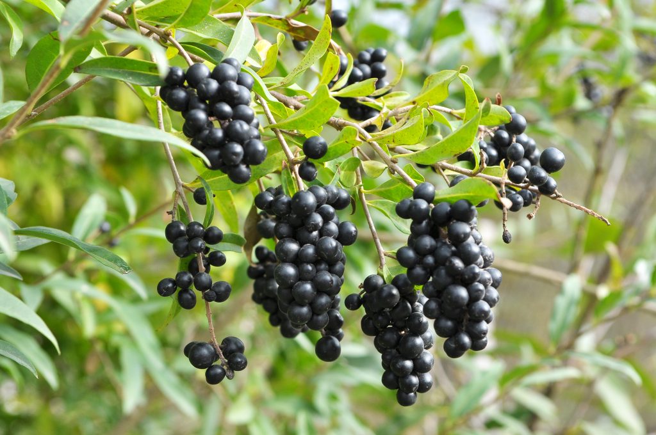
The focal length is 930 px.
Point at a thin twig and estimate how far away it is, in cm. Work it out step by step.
Position in the image: (282, 142)
Opposite edges: (256, 93), (303, 189)
Size in pixels = √((303 - 256)² + (189 - 93)²) = 107 px
True size ≈ 3.3 cm
Distance = focal length · true size / size in pixels = 930 · 3.3 / 107 = 28.7 cm
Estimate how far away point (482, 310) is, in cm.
26.8
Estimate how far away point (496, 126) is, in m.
0.31
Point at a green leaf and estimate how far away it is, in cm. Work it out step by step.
Position in the image: (115, 130)
Opposite edges: (22, 129), (206, 158)
Size in pixels = √((206 - 22)² + (158 - 129)²) = 186 px
True size ≈ 5.0 cm
Distance = focal length · true size / size in pixels = 930 · 5.0 / 186 = 25.0 cm
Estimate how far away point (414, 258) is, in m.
0.27
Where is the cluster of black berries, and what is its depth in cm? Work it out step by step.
Position in the image: (305, 261)
Opposite edges: (300, 190), (319, 357)
Size in pixels = √((319 - 300)² + (357 - 190)²) = 168 px
True size ≈ 5.0 cm
Distance = focal length · true size / size in pixels = 930 · 5.0 / 168 = 27.7 cm
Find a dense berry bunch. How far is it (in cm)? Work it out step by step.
Position in the image: (450, 268)
Opposite edges: (424, 183), (475, 349)
Size in pixels = √((475 - 424)² + (349 - 183)²) = 174 px
True size ≈ 5.1 cm
Distance = focal length · true size / size in pixels = 930 · 5.1 / 174 = 27.3 cm
